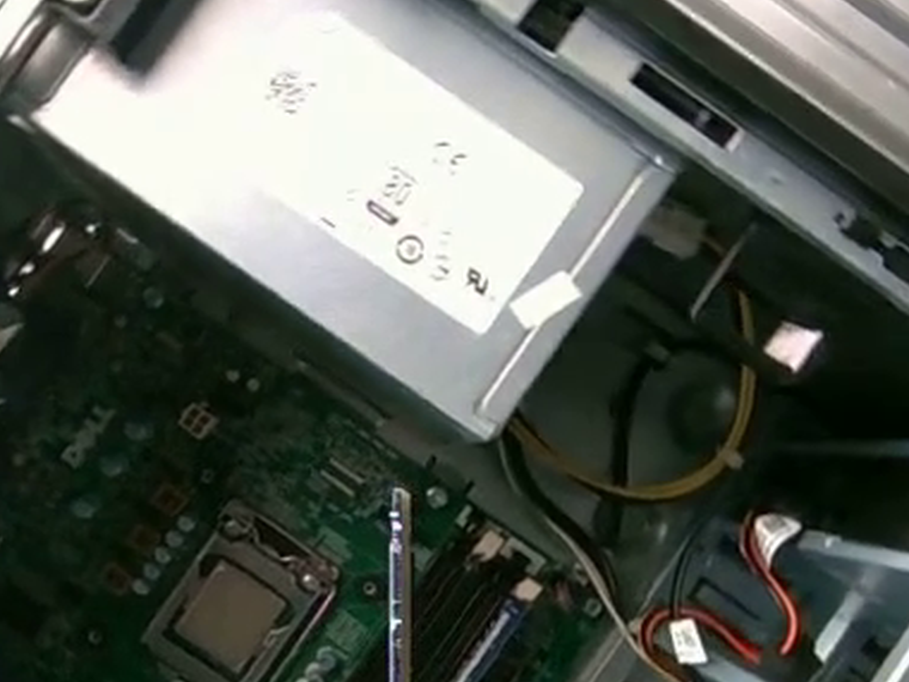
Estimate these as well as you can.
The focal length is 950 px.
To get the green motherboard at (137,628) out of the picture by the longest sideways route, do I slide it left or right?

right

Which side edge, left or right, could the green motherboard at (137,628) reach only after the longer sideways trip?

right

